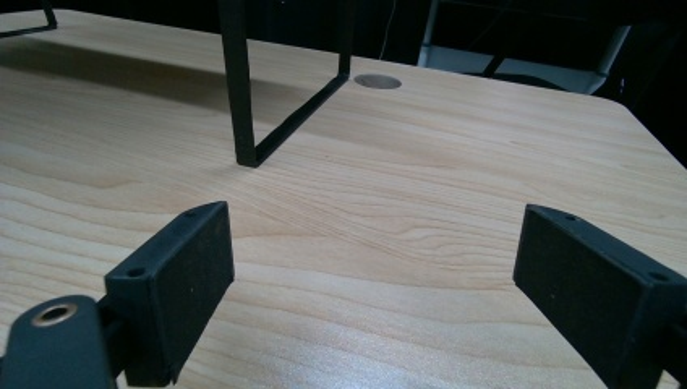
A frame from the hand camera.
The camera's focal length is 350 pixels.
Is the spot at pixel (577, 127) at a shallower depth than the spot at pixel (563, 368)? nope
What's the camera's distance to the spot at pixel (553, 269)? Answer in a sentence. That's 87 mm.
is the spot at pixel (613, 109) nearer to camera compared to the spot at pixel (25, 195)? nope
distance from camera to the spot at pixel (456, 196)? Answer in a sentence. It's 286 mm away.
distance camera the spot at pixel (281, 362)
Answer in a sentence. Its depth is about 161 mm.
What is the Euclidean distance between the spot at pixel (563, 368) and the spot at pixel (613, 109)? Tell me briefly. approx 493 mm
